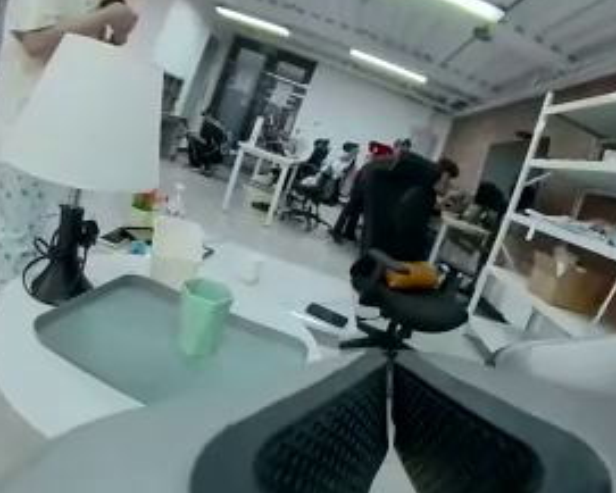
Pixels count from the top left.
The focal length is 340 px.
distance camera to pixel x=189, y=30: 15.4 ft
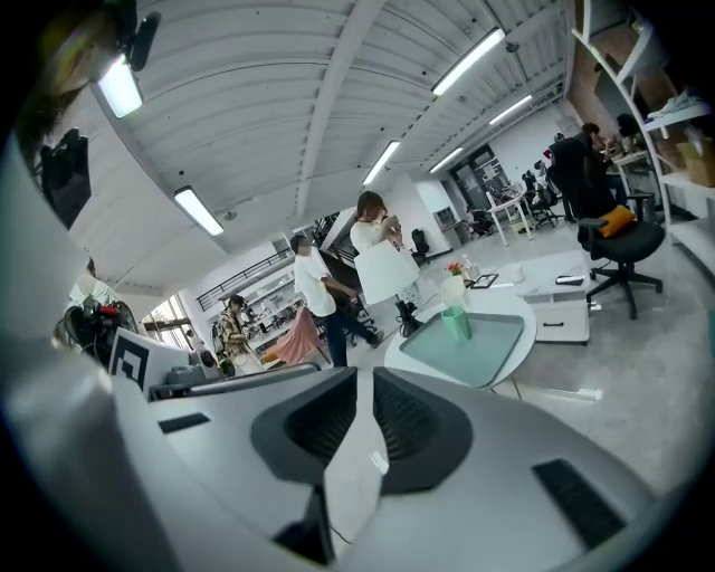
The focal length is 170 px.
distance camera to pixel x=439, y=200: 15.5 ft
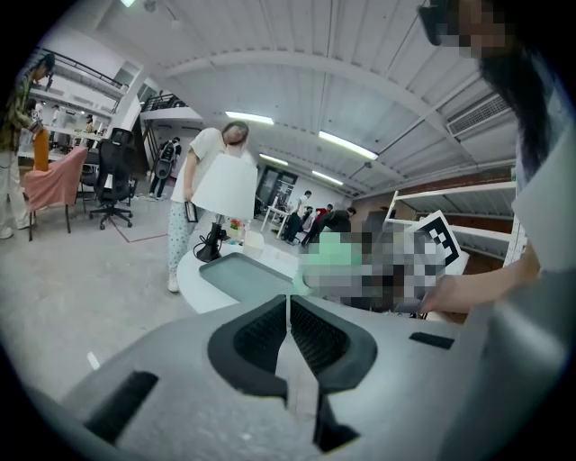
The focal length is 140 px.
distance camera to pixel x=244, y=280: 1.4 ft
